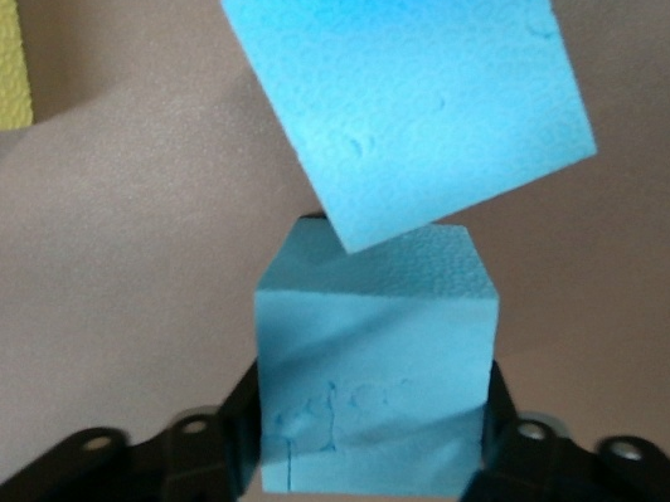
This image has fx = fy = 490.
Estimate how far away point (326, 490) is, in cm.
13.0
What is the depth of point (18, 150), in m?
0.161
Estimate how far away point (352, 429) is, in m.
0.125
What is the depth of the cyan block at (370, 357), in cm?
12.1
